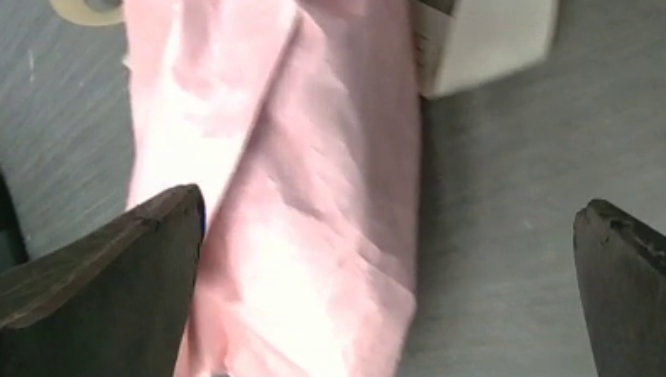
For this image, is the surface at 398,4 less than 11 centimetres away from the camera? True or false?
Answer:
false
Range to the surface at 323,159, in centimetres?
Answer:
17.9 centimetres
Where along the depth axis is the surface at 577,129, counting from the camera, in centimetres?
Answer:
18.6 centimetres
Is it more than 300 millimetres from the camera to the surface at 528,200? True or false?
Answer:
false
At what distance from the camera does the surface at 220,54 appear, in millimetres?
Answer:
177 millimetres
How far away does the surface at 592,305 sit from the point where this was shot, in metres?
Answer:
0.135 metres
